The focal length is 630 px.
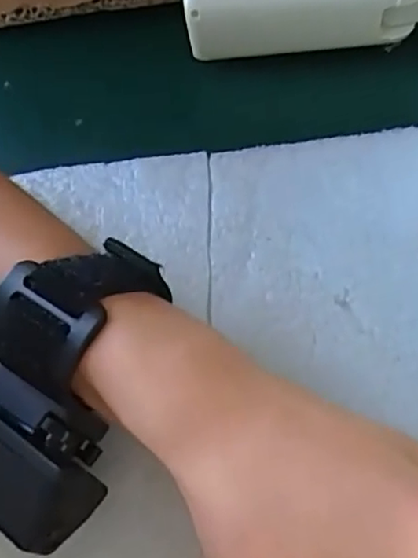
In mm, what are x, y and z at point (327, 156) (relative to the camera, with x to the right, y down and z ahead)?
(53, -54, 278)

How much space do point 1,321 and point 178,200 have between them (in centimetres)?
10.5

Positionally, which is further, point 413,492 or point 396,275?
point 396,275

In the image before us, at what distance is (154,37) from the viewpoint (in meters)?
0.320

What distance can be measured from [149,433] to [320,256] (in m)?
0.118

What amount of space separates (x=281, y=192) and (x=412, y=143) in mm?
62

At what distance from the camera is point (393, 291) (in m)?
0.253

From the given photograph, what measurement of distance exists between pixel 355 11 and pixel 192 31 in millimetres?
73

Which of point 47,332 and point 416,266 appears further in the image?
point 416,266

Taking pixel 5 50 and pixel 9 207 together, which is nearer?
pixel 9 207

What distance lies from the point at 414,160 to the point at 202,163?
0.094m

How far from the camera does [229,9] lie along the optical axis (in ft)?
0.920

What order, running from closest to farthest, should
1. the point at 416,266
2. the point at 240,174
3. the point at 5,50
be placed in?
the point at 416,266
the point at 240,174
the point at 5,50

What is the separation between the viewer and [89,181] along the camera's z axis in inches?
11.31

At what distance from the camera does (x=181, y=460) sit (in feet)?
0.564

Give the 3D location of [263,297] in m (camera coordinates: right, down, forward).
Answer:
(0.023, 0.008, 0.260)

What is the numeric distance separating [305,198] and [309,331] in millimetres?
60

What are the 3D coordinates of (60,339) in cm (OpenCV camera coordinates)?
(-4.4, 1.8, 19.1)

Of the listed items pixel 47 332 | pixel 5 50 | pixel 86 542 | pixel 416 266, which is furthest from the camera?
pixel 5 50

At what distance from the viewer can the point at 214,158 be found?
0.932 feet

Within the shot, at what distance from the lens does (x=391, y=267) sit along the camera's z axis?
0.256 m

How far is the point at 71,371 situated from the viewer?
0.641 ft

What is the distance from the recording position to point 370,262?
258 mm
